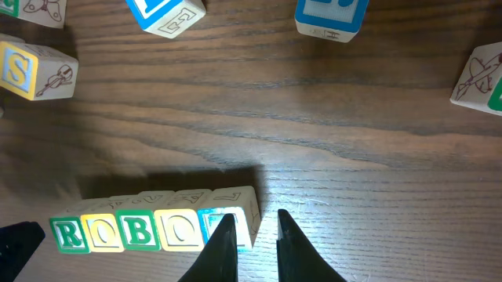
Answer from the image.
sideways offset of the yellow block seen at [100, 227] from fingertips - left by 10.4 centimetres
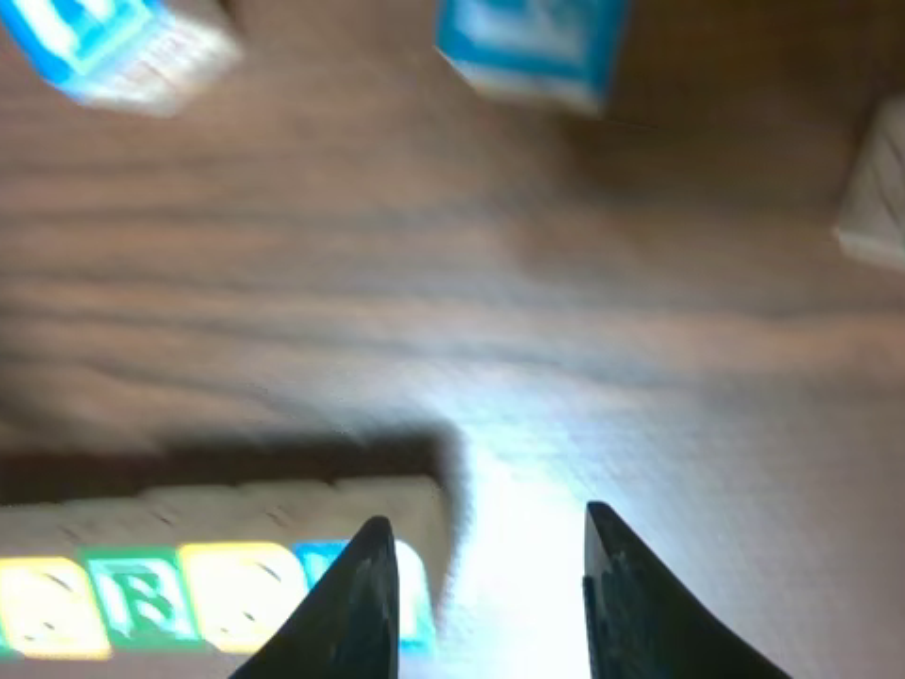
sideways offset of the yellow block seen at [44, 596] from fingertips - left by 11.4 centimetres
